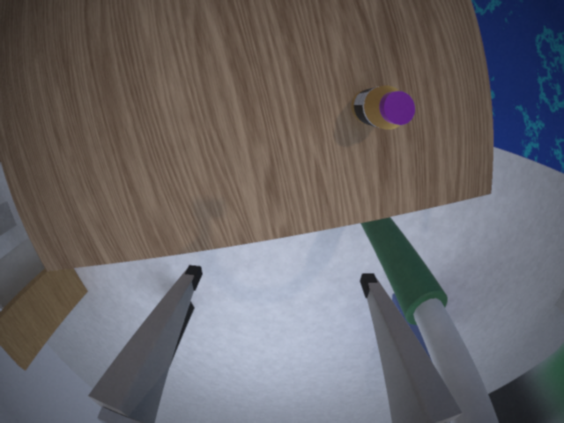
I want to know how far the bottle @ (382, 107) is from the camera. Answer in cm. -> 18.5 cm
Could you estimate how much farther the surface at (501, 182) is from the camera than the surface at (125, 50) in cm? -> 74.7 cm
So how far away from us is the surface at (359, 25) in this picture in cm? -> 22.8 cm
